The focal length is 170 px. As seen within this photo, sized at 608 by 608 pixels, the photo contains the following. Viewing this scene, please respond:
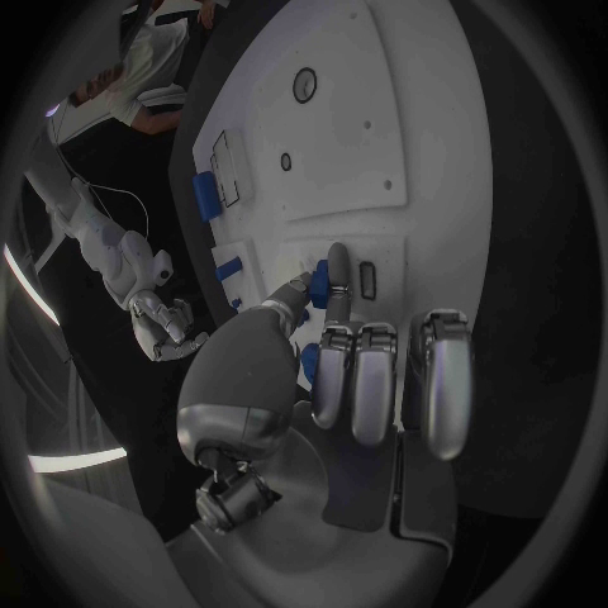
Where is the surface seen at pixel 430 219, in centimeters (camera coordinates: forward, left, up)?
(8.1, -7.1, 3.9)

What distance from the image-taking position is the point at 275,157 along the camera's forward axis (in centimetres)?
12.6

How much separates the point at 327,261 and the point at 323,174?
0.052m

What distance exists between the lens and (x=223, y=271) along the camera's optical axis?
209mm

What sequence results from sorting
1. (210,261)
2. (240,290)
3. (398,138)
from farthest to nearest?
(210,261) > (240,290) > (398,138)

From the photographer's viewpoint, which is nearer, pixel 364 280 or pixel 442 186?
pixel 442 186

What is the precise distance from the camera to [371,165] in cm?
8.4

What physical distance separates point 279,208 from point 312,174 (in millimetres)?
47

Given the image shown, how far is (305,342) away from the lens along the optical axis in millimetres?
220

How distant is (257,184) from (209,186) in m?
0.109

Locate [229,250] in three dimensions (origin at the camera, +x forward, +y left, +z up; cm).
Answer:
(23.8, 11.6, 6.6)

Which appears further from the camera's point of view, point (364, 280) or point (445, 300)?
point (364, 280)

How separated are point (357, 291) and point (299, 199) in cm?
7.4

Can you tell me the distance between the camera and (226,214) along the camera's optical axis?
0.233m

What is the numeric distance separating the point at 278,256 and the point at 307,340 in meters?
0.089

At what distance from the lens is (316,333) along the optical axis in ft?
0.646

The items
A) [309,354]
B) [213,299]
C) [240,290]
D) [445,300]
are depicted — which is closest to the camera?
[445,300]

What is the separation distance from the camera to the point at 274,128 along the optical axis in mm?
113

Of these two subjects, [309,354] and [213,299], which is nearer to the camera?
[309,354]

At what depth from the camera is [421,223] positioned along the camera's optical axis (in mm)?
85

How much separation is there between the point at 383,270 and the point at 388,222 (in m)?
0.025

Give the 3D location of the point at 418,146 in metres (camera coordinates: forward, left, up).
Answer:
(0.068, -0.061, 0.070)

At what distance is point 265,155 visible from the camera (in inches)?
5.54
